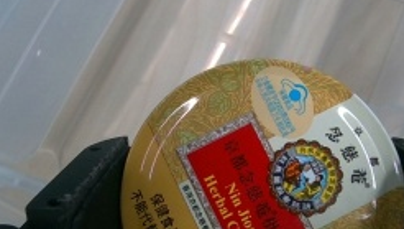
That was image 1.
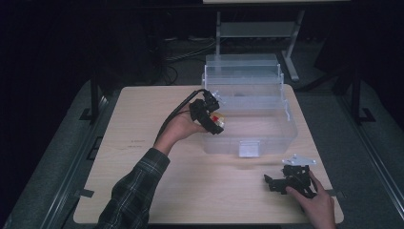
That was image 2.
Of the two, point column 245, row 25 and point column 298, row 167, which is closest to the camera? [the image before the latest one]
Point column 298, row 167.
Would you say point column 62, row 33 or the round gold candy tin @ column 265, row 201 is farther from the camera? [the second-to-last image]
Point column 62, row 33.
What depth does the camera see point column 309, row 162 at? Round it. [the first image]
About 3 in.
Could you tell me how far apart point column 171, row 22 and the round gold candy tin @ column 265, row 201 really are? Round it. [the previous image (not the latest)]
About 8 in.
